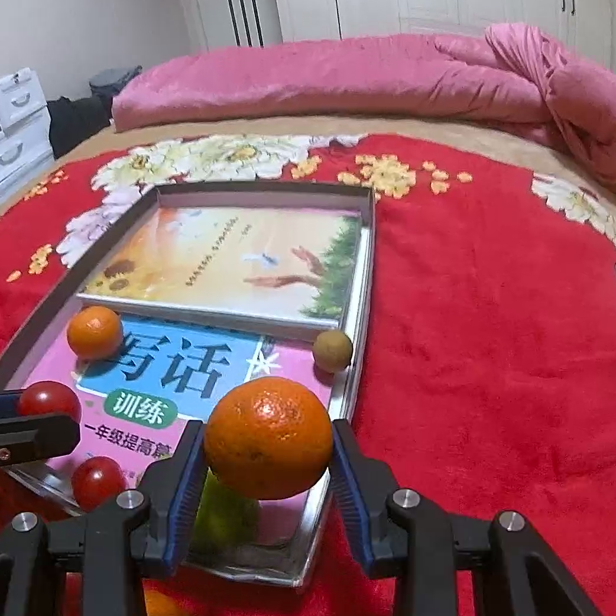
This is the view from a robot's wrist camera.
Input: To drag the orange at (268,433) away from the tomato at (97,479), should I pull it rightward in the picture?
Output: yes
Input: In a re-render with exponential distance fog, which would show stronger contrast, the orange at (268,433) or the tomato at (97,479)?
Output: the orange
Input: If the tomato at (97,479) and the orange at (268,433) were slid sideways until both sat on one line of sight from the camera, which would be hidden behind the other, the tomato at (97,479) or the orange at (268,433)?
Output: the tomato
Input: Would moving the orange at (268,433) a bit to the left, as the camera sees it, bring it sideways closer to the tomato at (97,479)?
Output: yes
